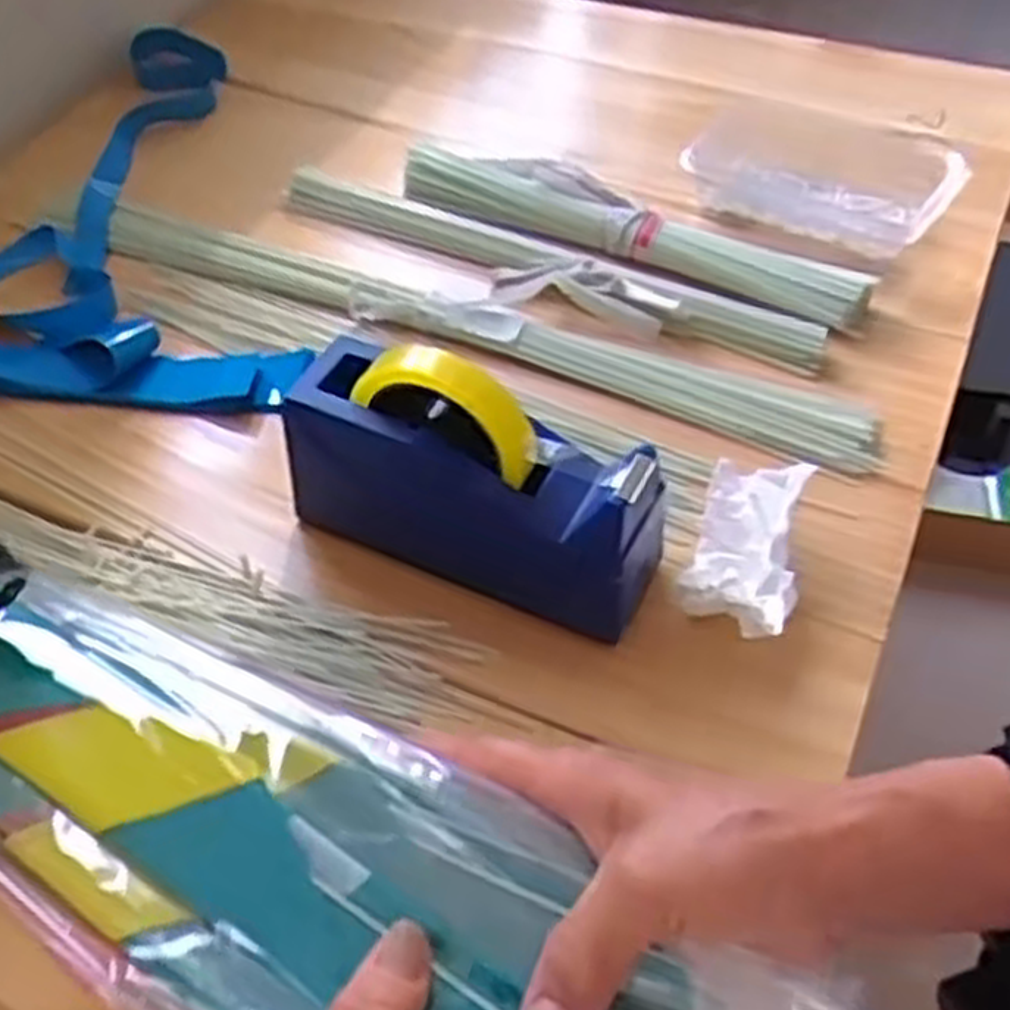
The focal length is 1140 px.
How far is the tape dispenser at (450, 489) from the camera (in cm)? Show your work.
Opposite edges: (281, 403), (661, 556)
Actual span ≈ 21.7 cm
Span in pixels = √((661 − 281)² + (556 − 403)²) = 410 px
Distance from the camera = focal length × actual span / span in pixels = 1140 × 21.7 / 410 = 60.3 cm
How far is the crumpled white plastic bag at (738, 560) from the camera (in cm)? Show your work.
Opposite edges: (774, 468), (746, 638)
Actual span ≈ 9.3 cm
Span in pixels = √((774 − 746)² + (638 − 468)²) = 172 px
Distance from the camera = focal length × actual span / span in pixels = 1140 × 9.3 / 172 = 61.6 cm
